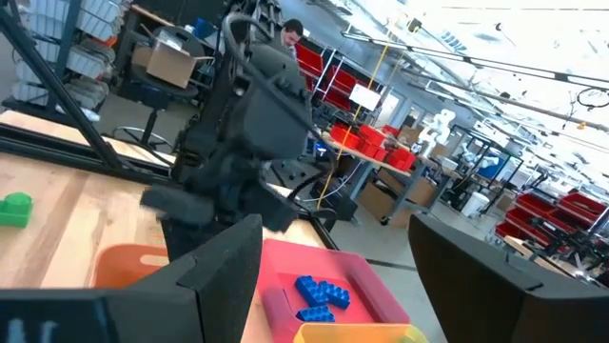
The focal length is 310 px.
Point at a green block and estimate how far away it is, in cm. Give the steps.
Position in the image: (15, 205)
Edges: (16, 192), (16, 226)
Size in the image = 226 - 192 = 34 px
Actual size ≈ 4.5 cm
Depth = focal length × actual size / size in the image = 310 × 4.5 / 34 = 41.0 cm
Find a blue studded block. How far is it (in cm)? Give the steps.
Position in the image: (316, 298)
Edges: (300, 277), (321, 305)
Size in the image = √((321 - 300)² + (305 - 277)²) = 35 px
Actual size ≈ 6.2 cm
Depth = focal length × actual size / size in the image = 310 × 6.2 / 35 = 54.9 cm
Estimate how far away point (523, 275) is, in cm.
6.2
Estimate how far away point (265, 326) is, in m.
0.464
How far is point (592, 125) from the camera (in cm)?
426.9
